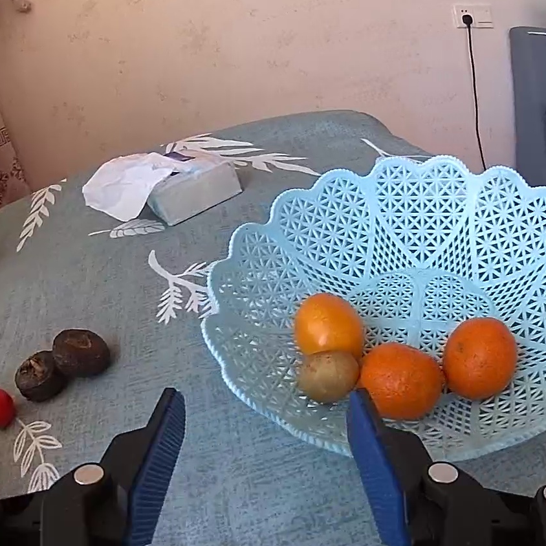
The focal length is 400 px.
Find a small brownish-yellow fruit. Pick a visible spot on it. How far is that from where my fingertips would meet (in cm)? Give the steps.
Where the fingertips would meet: pixel (265, 408), depth ≈ 12.9 cm
Small brownish-yellow fruit: pixel (329, 375), depth ≈ 17.0 cm
Ahead = object depth - fingertip depth = 17.0 - 12.9 = 4.1 cm
Right of the fingertips ≈ 2.8 cm
Down from the fingertips ≈ -0.3 cm
Distance = √(ahead² + right² + down²) = √(4.1² + 2.8² + (-0.3)²) = 5.0 cm
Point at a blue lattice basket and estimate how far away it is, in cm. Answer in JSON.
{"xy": [426, 246], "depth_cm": 25.3}
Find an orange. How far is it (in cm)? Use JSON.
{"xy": [401, 378], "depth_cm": 15.7}
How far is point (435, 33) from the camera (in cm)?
98.4
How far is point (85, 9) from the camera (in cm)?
81.2
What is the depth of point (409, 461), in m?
0.081
